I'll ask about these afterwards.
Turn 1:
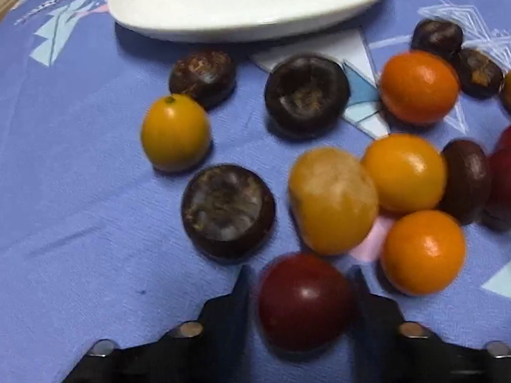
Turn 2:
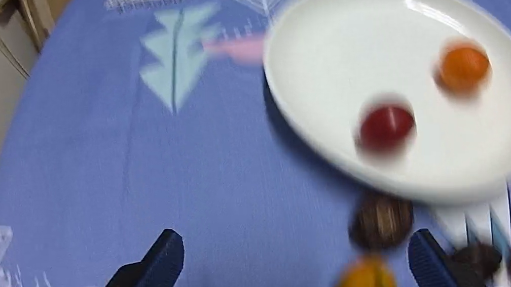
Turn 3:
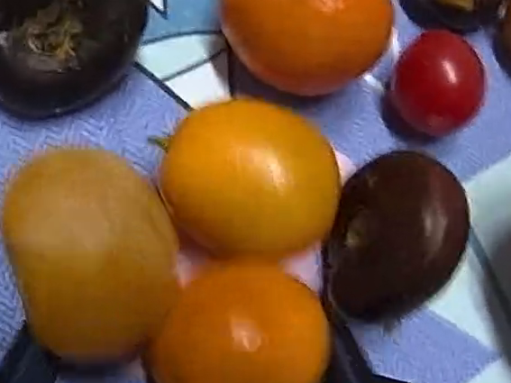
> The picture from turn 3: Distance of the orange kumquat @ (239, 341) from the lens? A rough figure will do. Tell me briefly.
The range from the camera to the orange kumquat @ (239, 341) is 97 mm.
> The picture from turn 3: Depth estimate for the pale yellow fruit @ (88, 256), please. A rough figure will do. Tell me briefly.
The distance between the lens and the pale yellow fruit @ (88, 256) is 92 mm.
